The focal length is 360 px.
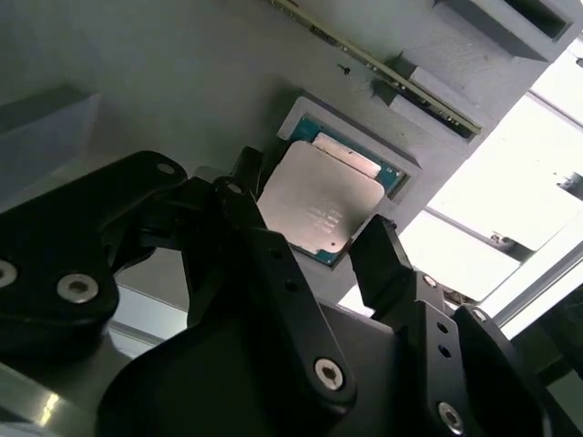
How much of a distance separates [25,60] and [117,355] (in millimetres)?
134

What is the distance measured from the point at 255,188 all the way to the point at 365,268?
0.053m

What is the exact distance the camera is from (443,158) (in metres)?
0.150

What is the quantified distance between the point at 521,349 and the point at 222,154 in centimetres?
159.4

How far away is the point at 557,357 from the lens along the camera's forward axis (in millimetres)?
1372

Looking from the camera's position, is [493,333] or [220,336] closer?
[220,336]

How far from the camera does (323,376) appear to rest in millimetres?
62

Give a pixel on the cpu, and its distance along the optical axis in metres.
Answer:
(320, 202), 0.147 metres

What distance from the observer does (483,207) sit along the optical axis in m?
0.169

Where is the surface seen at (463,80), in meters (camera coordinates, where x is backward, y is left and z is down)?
(-0.135, -0.065, -0.051)

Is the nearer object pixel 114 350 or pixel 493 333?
pixel 114 350

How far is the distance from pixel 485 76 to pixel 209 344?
0.135m

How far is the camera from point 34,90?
0.143m

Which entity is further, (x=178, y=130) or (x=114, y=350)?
(x=178, y=130)

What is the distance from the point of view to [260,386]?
0.212 feet

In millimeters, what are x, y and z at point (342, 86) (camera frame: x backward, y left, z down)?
(-139, -20, -50)

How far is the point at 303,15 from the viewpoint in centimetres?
11.0

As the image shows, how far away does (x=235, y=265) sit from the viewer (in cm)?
9.0
